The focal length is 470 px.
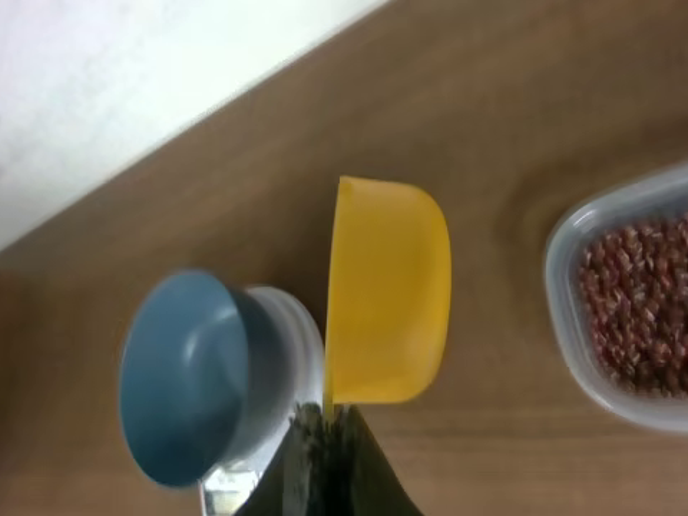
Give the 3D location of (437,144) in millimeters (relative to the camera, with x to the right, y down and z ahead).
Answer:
(79, -96, 393)

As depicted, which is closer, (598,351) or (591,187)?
(598,351)

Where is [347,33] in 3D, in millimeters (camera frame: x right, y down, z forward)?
(4, -234, 484)

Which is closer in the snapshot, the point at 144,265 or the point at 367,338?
the point at 367,338

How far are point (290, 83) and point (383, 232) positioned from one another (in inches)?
18.39

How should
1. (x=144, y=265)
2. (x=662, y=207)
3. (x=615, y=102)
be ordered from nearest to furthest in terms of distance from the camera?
(x=662, y=207) → (x=615, y=102) → (x=144, y=265)

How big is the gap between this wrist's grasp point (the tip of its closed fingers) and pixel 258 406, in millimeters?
245

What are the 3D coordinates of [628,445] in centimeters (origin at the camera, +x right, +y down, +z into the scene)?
(16.6, 11.0, 27.3)

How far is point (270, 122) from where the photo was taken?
525 millimetres

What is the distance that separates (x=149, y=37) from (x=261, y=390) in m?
0.378

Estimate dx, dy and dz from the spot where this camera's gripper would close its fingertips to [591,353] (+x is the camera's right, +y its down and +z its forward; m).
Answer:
(0.131, 0.015, 0.150)

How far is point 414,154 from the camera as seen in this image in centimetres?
40.4

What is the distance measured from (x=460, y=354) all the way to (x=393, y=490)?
0.295 meters

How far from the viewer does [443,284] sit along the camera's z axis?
0.100 meters

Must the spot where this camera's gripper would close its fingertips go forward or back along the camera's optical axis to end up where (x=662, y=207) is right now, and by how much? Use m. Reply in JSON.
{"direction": "forward", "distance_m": 0.145}

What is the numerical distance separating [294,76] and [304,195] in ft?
0.489

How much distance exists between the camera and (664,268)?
0.246m

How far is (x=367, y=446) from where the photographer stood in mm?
73

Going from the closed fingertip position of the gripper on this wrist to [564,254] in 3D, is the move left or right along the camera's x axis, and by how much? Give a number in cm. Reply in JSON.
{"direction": "right", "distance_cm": 11.8}

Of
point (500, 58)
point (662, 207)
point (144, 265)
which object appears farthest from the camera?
point (144, 265)

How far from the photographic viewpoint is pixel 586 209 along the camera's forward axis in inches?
9.62

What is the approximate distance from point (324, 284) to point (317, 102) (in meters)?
0.197

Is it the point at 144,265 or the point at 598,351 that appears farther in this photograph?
the point at 144,265

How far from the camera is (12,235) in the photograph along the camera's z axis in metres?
0.865

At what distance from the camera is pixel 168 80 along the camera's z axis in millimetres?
531

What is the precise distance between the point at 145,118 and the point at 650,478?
61.7 centimetres

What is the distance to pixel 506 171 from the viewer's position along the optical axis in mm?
354
